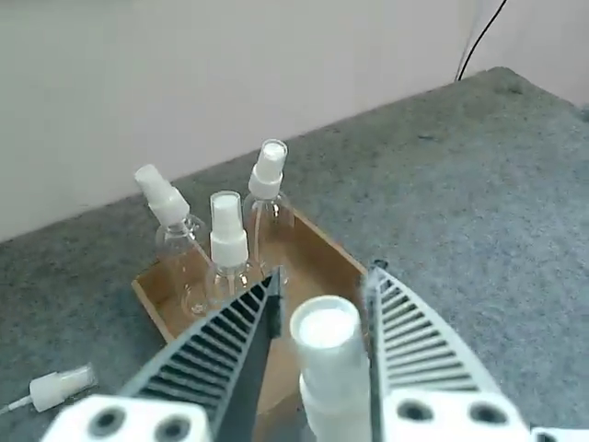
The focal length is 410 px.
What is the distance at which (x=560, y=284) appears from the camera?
369mm

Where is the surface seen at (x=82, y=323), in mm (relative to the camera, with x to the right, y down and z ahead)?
(-179, 87, 351)

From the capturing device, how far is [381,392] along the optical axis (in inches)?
3.21

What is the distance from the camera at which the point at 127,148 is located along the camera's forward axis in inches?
17.15

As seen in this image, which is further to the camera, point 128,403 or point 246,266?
point 246,266

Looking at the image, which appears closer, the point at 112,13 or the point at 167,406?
the point at 167,406

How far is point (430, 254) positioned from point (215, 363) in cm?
33.6

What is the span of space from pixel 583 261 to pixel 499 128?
22.6 centimetres

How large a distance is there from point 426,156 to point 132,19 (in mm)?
349

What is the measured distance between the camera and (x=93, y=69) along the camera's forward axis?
375 mm

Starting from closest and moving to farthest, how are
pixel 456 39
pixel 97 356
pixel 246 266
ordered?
pixel 246 266 → pixel 97 356 → pixel 456 39

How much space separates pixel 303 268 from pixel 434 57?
0.394m

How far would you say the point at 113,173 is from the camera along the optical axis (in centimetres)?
44.3

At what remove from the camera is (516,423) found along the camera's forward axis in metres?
0.070

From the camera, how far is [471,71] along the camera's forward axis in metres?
0.649

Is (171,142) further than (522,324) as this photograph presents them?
Yes

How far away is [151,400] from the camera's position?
0.082m

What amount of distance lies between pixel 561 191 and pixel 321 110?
29.3 cm

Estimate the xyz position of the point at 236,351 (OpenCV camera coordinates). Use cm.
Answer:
(-1.4, 3.2, 10.1)

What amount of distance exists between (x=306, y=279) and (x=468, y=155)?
0.903 ft

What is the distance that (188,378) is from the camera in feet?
0.294

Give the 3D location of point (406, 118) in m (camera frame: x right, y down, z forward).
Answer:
(0.153, -0.140, 0.571)

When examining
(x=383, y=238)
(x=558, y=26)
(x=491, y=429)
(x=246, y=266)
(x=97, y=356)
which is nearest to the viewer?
(x=491, y=429)
